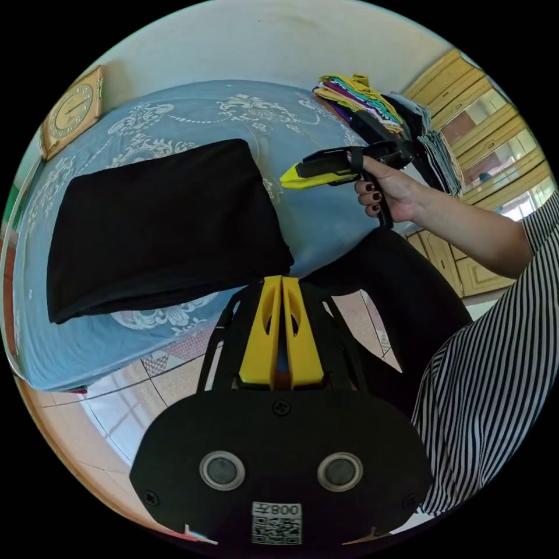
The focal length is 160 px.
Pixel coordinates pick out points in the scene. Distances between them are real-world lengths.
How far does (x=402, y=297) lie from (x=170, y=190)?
1.473ft

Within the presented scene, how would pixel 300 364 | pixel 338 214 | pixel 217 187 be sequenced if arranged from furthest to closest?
pixel 338 214, pixel 217 187, pixel 300 364

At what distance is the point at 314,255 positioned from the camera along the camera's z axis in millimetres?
270

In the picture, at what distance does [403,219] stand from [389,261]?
139 millimetres

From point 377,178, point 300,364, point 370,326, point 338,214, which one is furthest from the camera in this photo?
point 370,326

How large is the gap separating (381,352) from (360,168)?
3.686 ft

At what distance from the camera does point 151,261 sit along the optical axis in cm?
16.1

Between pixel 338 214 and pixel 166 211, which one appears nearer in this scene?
pixel 166 211

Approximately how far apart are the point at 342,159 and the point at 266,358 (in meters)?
0.21

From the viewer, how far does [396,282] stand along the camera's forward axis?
0.947 feet

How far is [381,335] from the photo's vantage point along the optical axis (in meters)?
0.94

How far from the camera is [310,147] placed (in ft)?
1.11

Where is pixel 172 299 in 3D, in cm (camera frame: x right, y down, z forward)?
(-13.3, 1.6, 17.3)

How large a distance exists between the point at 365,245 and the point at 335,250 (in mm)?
95

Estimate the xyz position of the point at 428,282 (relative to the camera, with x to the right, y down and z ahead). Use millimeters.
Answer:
(293, -5, 248)

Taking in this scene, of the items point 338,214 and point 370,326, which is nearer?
point 338,214

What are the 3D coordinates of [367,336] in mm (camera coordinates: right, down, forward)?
(532, 317, 917)

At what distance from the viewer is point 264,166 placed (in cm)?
27.7

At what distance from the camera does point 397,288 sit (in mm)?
287

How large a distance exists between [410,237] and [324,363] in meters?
1.78

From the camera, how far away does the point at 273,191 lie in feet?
0.88

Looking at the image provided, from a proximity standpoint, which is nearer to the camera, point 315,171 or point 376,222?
point 315,171

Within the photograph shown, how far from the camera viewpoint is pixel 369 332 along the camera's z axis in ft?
3.04
